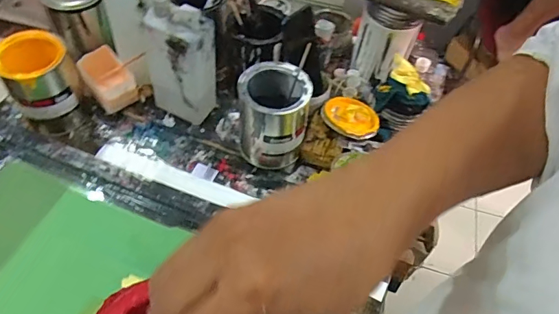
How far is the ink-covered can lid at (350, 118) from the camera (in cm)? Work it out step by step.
Endpoints: (323, 105), (378, 129)
Physical size ≈ 10.8 cm
Size in the image = √((378 - 323)² + (129 - 105)²) = 60 px
Focal length ≈ 440 px
Distance from the camera = focal length × physical size / size in the image = 440 × 10.8 / 60 = 79.2 cm
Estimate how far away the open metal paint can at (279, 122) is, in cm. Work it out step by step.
Endpoints: (274, 61), (274, 169)
Physical size ≈ 17.7 cm
Size in the image = 169 - 61 = 108 px
Distance from the camera = focal length × physical size / size in the image = 440 × 17.7 / 108 = 72.1 cm
